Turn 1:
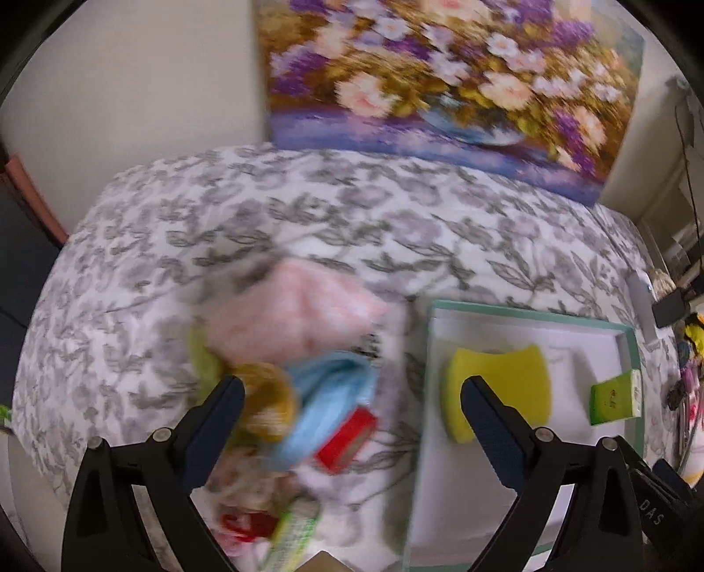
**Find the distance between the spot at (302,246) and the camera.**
I'd estimate 0.283 meters.

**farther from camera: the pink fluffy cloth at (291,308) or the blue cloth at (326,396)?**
My answer is the pink fluffy cloth.

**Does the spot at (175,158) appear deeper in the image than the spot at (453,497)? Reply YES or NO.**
YES

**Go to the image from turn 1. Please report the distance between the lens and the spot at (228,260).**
0.285 meters, roughly.

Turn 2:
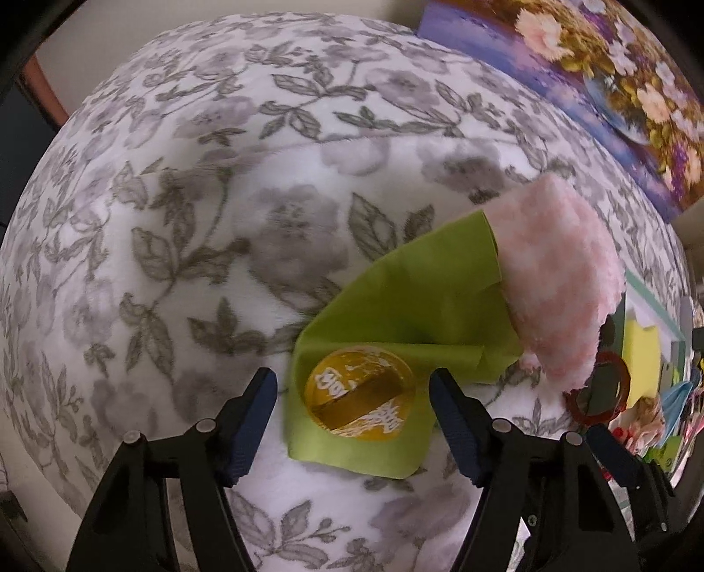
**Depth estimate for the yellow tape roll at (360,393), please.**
0.114 meters or so.

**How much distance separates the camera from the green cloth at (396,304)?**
About 0.126 meters from the camera.

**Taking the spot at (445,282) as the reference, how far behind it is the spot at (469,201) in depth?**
That's about 0.056 meters.

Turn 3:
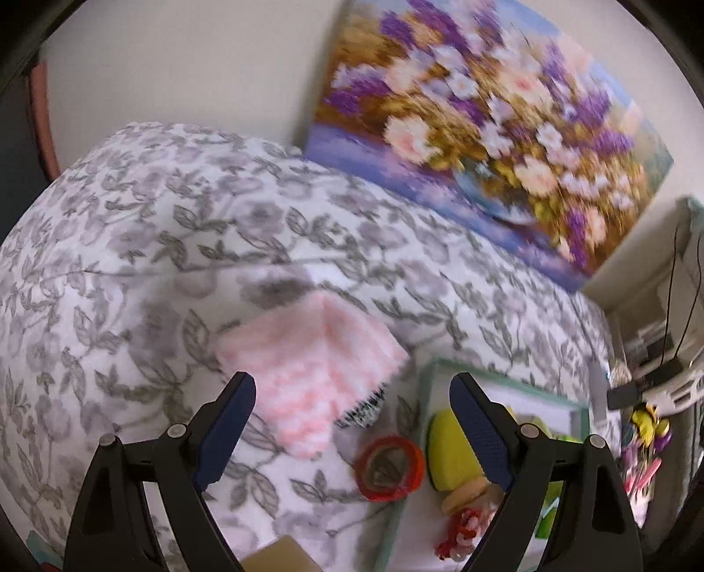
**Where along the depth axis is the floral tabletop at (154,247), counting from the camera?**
Looks like 0.247 meters.

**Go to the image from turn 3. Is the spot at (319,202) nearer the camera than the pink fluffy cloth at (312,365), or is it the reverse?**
The pink fluffy cloth at (312,365) is the nearer one.

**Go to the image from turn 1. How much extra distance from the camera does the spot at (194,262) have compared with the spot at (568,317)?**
Looks like 0.077 meters.

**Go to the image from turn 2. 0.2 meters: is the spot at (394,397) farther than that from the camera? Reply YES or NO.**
NO

